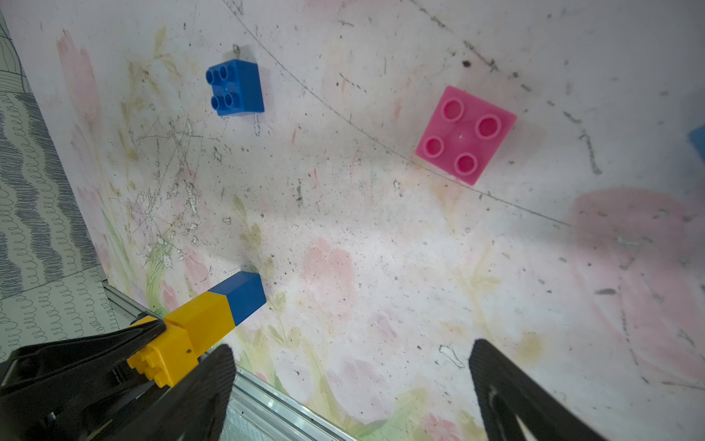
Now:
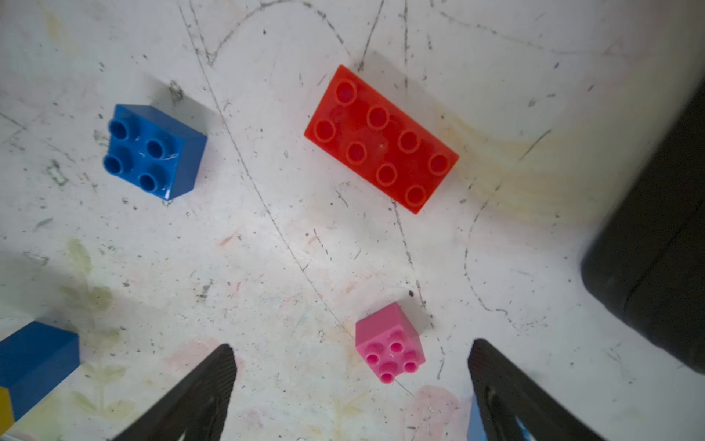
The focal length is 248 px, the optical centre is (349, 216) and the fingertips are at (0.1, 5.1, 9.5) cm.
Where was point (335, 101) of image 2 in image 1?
out of view
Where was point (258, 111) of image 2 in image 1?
[271, 15]
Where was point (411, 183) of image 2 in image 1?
out of view
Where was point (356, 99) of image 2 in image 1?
out of view
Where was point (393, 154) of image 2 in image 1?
out of view
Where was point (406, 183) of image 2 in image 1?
out of view
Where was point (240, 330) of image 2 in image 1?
[333, 218]
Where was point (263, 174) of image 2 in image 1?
[291, 58]
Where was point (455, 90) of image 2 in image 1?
out of view
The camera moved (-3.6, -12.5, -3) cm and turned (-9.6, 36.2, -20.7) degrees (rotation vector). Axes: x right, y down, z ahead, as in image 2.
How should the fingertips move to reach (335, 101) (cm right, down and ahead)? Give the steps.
Match in image 1: out of view, so can't triangulate
Depth by eye ≈ 10.6 cm
Right of the camera ≈ -0.6 cm
Down from the camera ≈ -4.5 cm
Offset = (right, down, depth) − fingertips = (-0.6, -4.5, 10.6) − (0.1, 5.1, 9.5) = (-0.7, -9.6, 1.1) cm
Would the fingertips close on that exact spot? no
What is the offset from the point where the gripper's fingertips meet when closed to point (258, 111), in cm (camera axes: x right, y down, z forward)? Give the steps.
Match in image 1: (271, 15)
Lens distortion: small
Corrected for the turn = (271, 15) rotated by (9.6, -36.2, 20.7) degrees = (143, -261)
Parallax in y = -261 − 111 = -372 px
Pixels from centre = -261 − 216 = -477 px
Depth = (focal length × move down − pixels from centre × move ahead) ÷ parallax = (248 × (-12.5) − (-477) × (-3)) ÷ (-372) = (-3100 − 1431) ÷ (-372) = -4531 ÷ (-372) = 12.2 cm
Right of the camera ≈ -4.5 cm
Down from the camera ≈ -4.8 cm
Offset = (right, down, depth) − fingertips = (-4.5, -4.8, 12.2) − (0.1, 5.1, 9.5) = (-4.6, -9.9, 2.7) cm
Would the fingertips close on that exact spot? no
